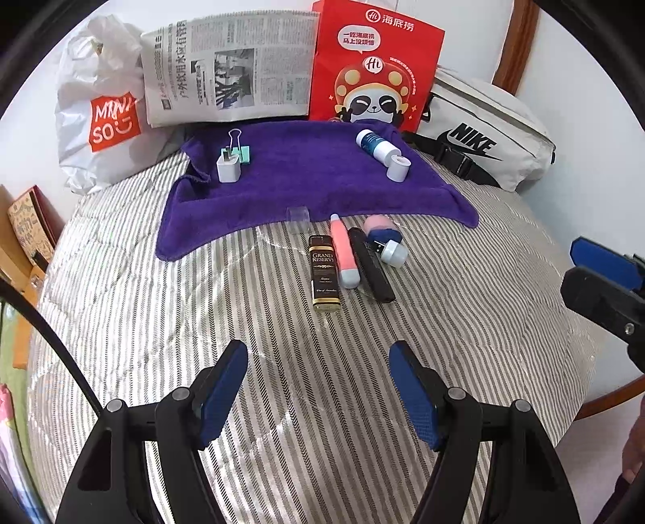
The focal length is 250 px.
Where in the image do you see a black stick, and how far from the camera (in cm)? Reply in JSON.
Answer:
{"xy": [372, 270], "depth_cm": 21.4}

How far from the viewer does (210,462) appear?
0.125 meters

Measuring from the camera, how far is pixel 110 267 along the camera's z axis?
0.203 m

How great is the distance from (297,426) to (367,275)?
0.447 feet

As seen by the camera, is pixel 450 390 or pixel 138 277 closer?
pixel 450 390

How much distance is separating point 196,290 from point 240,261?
49 mm

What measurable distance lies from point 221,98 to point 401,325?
1.250 feet

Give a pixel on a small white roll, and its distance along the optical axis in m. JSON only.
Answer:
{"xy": [398, 166], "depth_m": 0.304}

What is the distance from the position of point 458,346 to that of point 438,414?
0.515ft

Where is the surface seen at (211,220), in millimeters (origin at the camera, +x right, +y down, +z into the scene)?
(-105, -58, 223)

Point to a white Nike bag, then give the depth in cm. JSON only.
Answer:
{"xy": [488, 137], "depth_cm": 33.7}

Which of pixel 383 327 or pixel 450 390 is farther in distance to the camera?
pixel 383 327

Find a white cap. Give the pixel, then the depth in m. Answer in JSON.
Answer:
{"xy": [394, 254], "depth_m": 0.224}

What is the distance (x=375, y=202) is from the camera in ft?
0.862

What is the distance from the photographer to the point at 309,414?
15.5 centimetres

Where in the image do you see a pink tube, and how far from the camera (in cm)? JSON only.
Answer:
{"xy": [344, 251], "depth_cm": 22.7}

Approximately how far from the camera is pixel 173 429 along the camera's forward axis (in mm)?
54

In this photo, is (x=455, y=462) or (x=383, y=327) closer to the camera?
(x=455, y=462)

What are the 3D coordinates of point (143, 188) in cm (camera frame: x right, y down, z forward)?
(-25.7, -13.5, 28.1)

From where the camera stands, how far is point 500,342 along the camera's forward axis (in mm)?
197

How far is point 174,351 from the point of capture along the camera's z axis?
168 mm

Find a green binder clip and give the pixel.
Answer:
(242, 152)

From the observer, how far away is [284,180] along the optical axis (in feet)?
0.965
